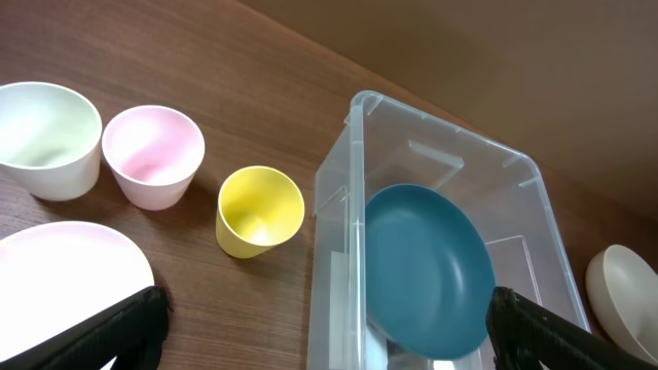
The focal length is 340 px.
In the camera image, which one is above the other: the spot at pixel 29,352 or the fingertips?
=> The fingertips appear above the spot at pixel 29,352 in the camera image.
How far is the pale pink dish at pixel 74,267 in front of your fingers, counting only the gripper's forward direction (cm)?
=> Close to 14.6 centimetres.
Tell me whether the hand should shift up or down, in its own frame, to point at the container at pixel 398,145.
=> Move down.
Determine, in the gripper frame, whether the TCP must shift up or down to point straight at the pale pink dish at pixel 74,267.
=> You'd move down.
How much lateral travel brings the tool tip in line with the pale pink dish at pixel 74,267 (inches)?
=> It comes to 8.4 inches left.
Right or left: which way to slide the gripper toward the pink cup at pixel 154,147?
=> Easy: left.
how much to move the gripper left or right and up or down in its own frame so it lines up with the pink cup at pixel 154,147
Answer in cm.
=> It's 17.2 centimetres left and 3.8 centimetres down in the gripper's frame.
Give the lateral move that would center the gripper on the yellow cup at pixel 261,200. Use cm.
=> My estimate is 7.1 centimetres left.
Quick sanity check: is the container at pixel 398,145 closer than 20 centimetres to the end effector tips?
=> no
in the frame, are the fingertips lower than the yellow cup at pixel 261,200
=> Yes.
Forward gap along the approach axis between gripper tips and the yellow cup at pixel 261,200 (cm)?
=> Around 23.5 centimetres forward.
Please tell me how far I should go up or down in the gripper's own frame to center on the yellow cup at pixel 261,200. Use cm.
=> You'd move 9.6 centimetres down.
